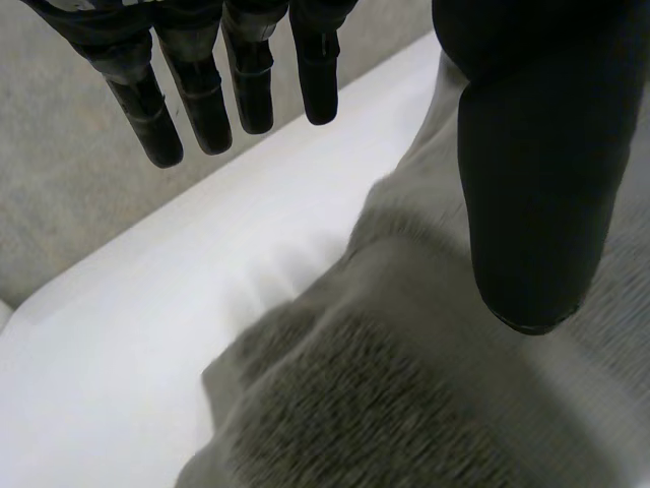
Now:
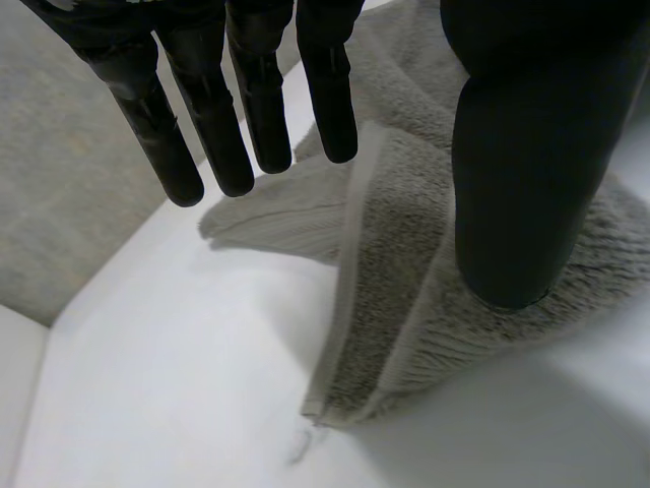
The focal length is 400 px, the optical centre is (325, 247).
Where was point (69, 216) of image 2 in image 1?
[66, 194]
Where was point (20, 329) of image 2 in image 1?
out of view
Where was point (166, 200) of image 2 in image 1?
[173, 199]
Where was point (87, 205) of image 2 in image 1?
[88, 187]
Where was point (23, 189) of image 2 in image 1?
[23, 156]
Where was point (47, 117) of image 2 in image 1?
[67, 85]
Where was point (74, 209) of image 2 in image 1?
[73, 188]
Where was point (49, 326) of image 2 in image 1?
[14, 308]
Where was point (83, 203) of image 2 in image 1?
[84, 184]
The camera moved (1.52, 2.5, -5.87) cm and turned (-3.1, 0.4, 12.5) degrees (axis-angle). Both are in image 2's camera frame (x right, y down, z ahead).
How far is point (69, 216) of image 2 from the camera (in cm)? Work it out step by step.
Same point in image 1: (66, 194)
Lens distortion: small
Without the rotation = (66, 194) rotated by (3.1, -0.4, -12.5) degrees = (53, 230)
Disparity in x = 53 − 69 = -16 px
Pixels from centre = 53 − 325 = -272 px
Depth = (focal length × move right − pixels from centre × move ahead) ÷ disparity = (400 × 1.52 − (-272) × (-5.87)) ÷ (-16) = (608 − 1596.64) ÷ (-16) = -988.64 ÷ (-16) = 61.8 cm
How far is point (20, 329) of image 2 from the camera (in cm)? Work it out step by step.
Same point in image 1: out of view, so can't triangulate
Depth ≈ 56.9 cm
